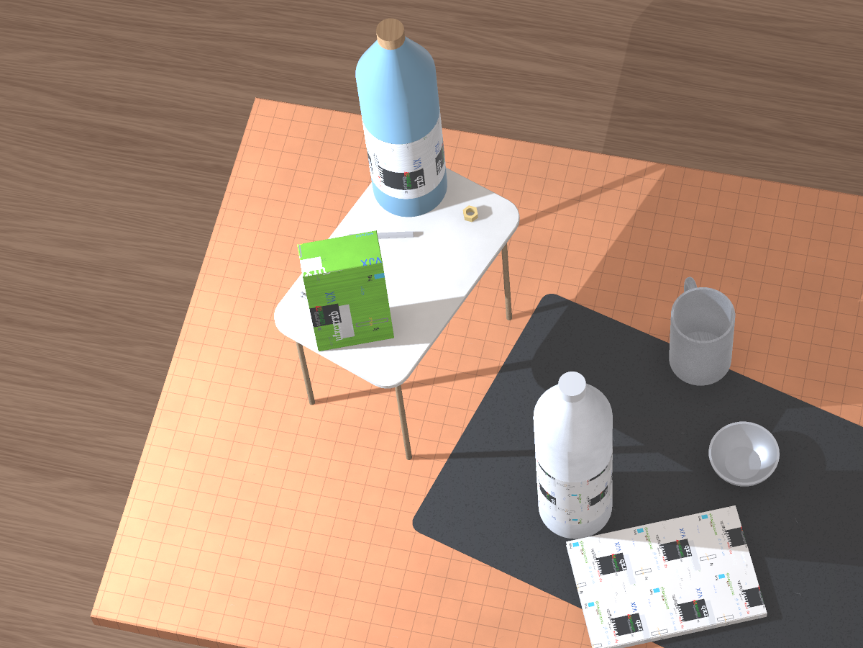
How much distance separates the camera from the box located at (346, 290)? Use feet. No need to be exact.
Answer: 9 feet
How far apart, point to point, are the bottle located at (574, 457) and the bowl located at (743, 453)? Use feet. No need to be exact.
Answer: 1 foot
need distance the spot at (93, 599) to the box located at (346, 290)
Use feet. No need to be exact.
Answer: 4 feet
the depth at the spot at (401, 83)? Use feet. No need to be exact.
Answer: 9 feet
